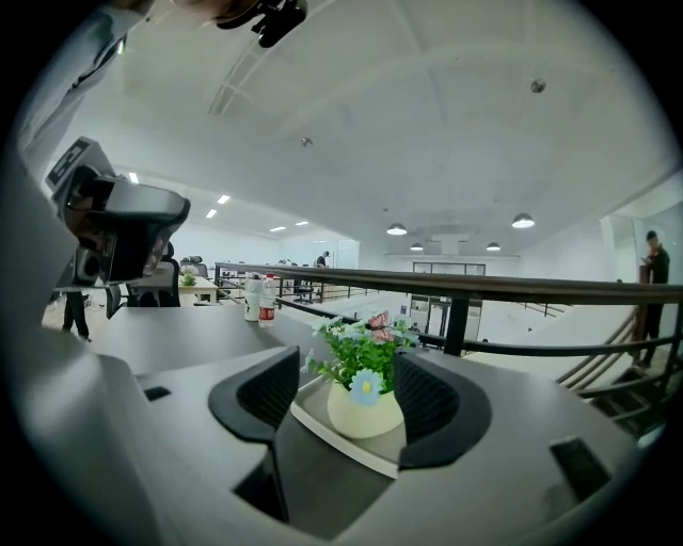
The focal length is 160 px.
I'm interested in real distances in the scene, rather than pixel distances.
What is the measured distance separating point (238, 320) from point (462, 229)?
6780 millimetres

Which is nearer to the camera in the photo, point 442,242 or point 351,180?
point 351,180

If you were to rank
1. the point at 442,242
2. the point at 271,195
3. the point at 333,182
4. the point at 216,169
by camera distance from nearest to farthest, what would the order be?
the point at 216,169 → the point at 271,195 → the point at 333,182 → the point at 442,242

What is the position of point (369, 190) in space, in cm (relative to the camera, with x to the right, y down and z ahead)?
(76.1, -221.0, 427.5)

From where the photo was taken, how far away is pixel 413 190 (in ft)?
13.025

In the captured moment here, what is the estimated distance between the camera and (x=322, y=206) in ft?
12.373

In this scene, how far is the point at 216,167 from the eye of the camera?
199.2cm

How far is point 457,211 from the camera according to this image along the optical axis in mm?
4414

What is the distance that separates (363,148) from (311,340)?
3629 millimetres

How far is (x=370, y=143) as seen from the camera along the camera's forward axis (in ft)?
8.907

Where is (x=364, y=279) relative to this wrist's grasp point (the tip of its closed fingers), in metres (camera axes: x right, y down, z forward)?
(0.094, -0.007, 0.541)

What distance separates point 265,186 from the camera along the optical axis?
2705 mm

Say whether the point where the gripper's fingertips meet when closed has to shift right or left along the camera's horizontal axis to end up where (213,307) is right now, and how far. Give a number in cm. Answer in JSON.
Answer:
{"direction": "left", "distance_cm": 72.2}

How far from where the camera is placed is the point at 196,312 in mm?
631

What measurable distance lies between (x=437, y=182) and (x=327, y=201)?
9.284ft

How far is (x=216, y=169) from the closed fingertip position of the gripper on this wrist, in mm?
3270

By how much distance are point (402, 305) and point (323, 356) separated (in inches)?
312.51

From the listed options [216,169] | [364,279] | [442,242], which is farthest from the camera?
[442,242]

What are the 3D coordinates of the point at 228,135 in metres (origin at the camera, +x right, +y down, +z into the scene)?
(-1.889, -2.204, 1.892)

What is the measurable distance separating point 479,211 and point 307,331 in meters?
5.968

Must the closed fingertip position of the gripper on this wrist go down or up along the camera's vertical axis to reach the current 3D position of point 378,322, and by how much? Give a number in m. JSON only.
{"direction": "down", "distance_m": 0.027}

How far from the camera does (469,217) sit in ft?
14.797

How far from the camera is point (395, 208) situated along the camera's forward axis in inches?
197.01

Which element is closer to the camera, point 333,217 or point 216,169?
point 216,169

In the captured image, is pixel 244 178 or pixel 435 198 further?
pixel 435 198

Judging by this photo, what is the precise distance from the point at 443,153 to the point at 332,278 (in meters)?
3.650

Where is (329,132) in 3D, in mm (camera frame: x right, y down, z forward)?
(-254, -2550, 2505)
